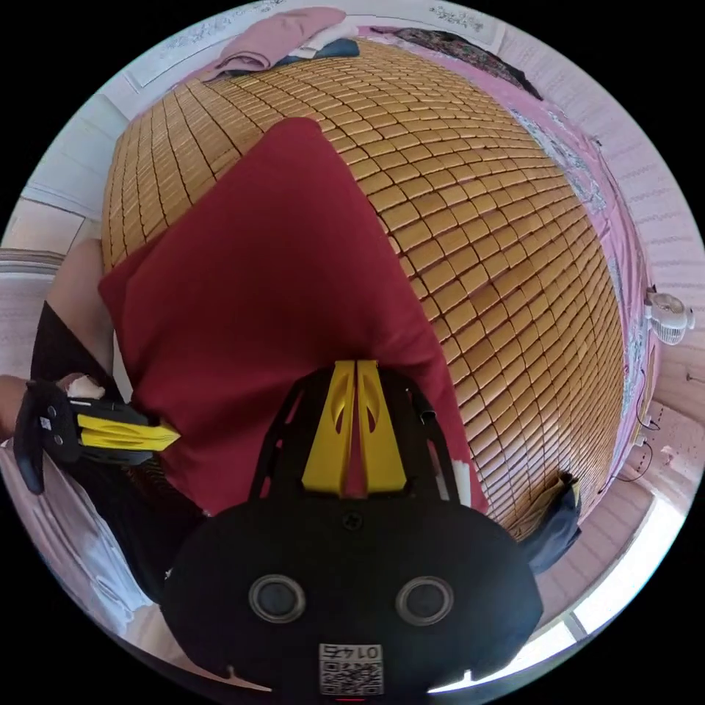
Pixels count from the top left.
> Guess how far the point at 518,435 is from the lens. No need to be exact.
Its depth is about 19 cm.
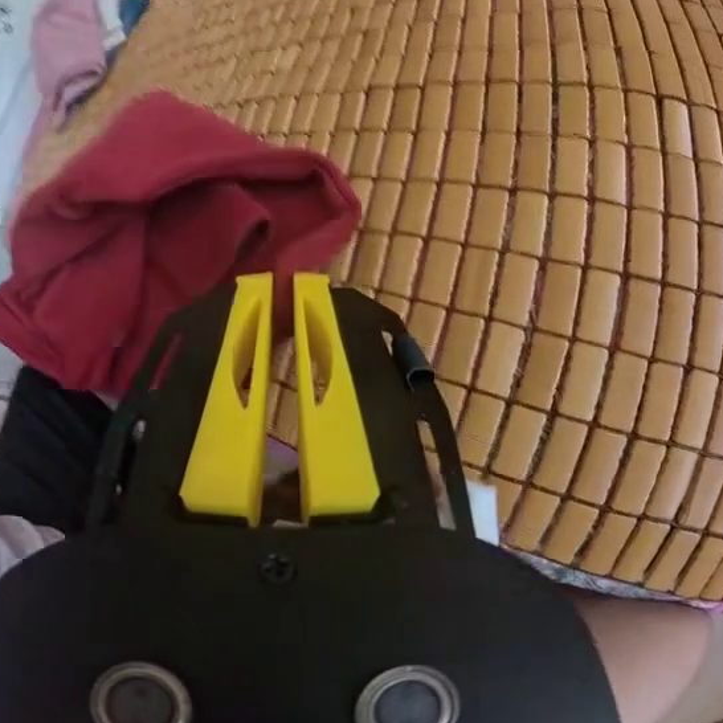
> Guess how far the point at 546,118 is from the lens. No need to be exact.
Its depth is about 18 cm.
